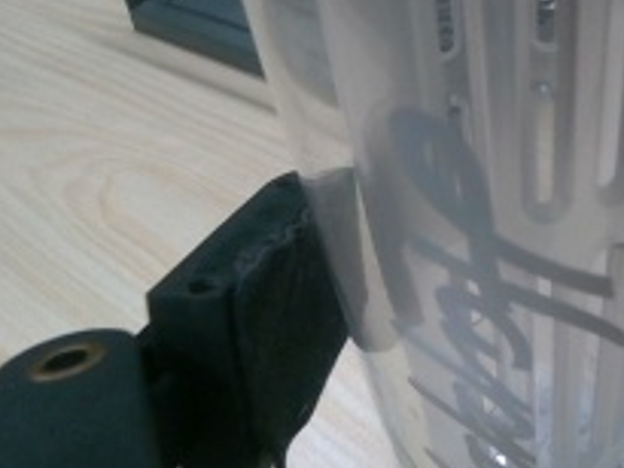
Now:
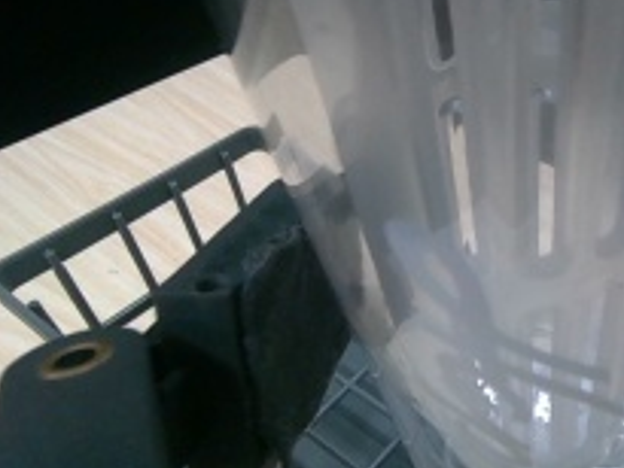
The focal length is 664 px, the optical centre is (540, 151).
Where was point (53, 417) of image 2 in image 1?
on the gripper
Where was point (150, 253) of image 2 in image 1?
out of view
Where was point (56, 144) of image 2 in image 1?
out of view
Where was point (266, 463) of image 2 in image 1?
on the gripper
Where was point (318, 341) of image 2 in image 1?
on the gripper
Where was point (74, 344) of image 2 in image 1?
on the gripper
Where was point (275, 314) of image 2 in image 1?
on the gripper
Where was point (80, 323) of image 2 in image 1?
out of view
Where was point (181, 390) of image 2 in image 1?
on the gripper
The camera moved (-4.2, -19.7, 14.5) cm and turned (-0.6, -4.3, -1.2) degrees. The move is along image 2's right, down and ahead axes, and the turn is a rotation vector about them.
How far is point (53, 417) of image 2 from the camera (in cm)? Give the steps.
Same point in image 1: it moves with the camera, so can't triangulate
Depth ≈ 5.2 cm
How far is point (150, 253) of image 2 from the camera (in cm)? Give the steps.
Same point in image 1: out of view, so can't triangulate
Depth ≈ 33.7 cm
